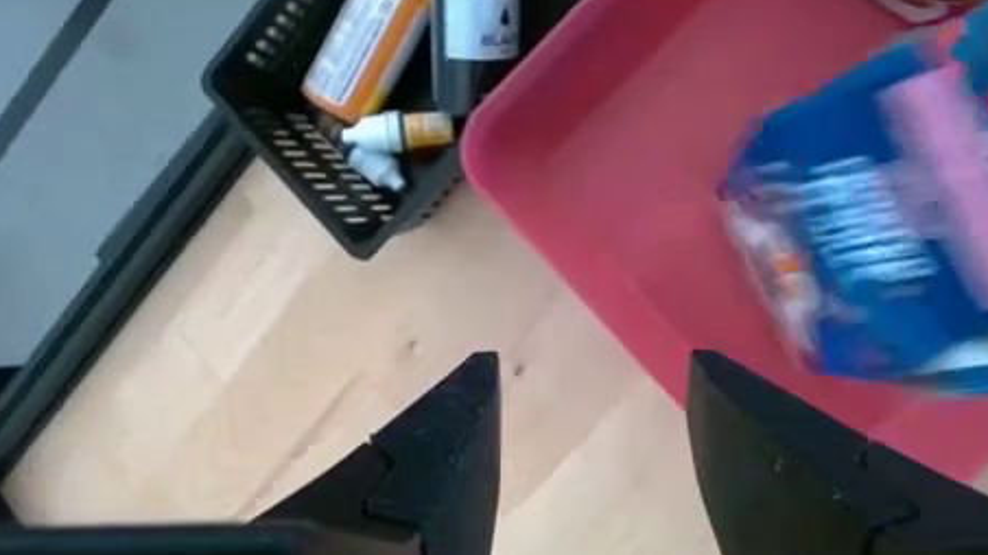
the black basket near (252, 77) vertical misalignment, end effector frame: Up by 2.2 cm
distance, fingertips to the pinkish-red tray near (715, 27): 21.7 cm
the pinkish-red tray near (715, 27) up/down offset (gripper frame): Up by 4.3 cm
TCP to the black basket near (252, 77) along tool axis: 21.4 cm
